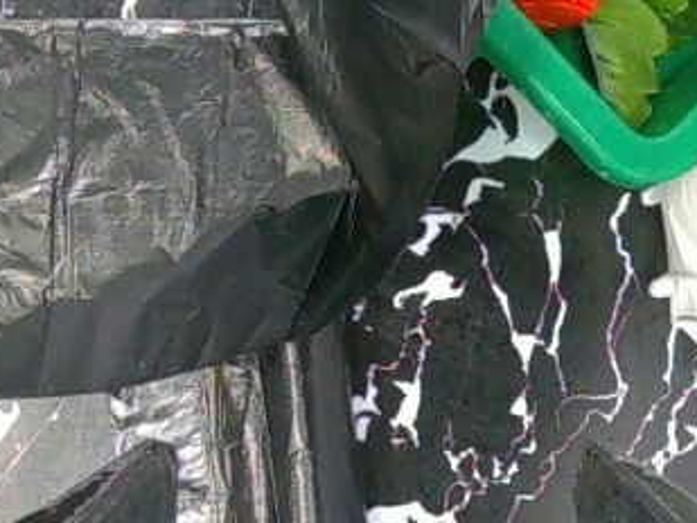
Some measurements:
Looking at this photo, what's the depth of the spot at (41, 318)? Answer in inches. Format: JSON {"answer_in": 11.3}
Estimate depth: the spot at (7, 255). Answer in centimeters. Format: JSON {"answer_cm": 28.7}
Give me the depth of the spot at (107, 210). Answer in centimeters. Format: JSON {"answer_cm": 28.7}
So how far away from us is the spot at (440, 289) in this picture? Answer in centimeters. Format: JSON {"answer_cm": 28.7}
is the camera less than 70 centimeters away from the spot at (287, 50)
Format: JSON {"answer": true}
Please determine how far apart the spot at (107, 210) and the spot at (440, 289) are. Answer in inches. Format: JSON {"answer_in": 4.3}
